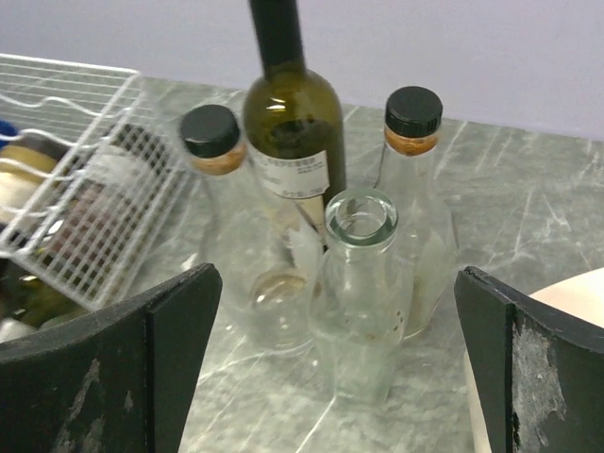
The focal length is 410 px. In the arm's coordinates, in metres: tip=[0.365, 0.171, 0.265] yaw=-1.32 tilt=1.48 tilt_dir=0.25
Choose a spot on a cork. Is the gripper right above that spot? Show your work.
Cork: at (411, 146)
Going straight down, the gripper lands at: (344, 341)
Error right in the image: about 0.035 m
Error up in the image: about 0.083 m
Image right, in the arm's axes = (cos(yaw), sin(yaw)) = (cos(-1.32), sin(-1.32)) = (0.248, -0.969)
Image up, in the arm's axes = (-sin(yaw), cos(yaw)) = (0.969, 0.248)
Move = error right * image right + error up * image up = 0.035 * (0.248, -0.969) + 0.083 * (0.969, 0.248) = (0.089, -0.013) m
New position = tip + move = (0.365, 0.171) + (0.089, -0.013) = (0.454, 0.158) m
Distance to move = sqrt(0.089^2 + (-0.013)^2) = 0.090 m
Lined up (within 0.02 m)? 0.090 >= 0.02, so no
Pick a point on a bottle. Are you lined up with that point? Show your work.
Bottle: at (413, 115)
Going straight down, the gripper lands at: (344, 341)
Error right in the image: about 0.036 m
Error up in the image: about 0.087 m
Image right, in the arm's axes = (cos(yaw), sin(yaw)) = (cos(-1.32), sin(-1.32)) = (0.248, -0.969)
Image up, in the arm's axes = (-sin(yaw), cos(yaw)) = (0.969, 0.248)
Move = error right * image right + error up * image up = 0.036 * (0.248, -0.969) + 0.087 * (0.969, 0.248) = (0.093, -0.013) m
New position = tip + move = (0.365, 0.171) + (0.093, -0.013) = (0.458, 0.158) m
Distance to move = sqrt(0.093^2 + (-0.013)^2) = 0.094 m
Lined up (within 0.02 m)? 0.094 >= 0.02, so no
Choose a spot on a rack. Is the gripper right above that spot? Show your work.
Rack: at (71, 103)
Going straight down, the gripper lands at: (344, 341)
Error right in the image: about -0.291 m
Error up in the image: about 0.272 m
Image right, in the arm's axes = (cos(yaw), sin(yaw)) = (cos(-1.32), sin(-1.32)) = (0.248, -0.969)
Image up, in the arm's axes = (-sin(yaw), cos(yaw)) = (0.969, 0.248)
Move = error right * image right + error up * image up = -0.291 * (0.248, -0.969) + 0.272 * (0.969, 0.248) = (0.191, 0.349) m
New position = tip + move = (0.365, 0.171) + (0.191, 0.349) = (0.556, 0.520) m
Distance to move = sqrt(0.191^2 + 0.349^2) = 0.398 m
Lined up (within 0.02 m)? 0.398 >= 0.02, so no
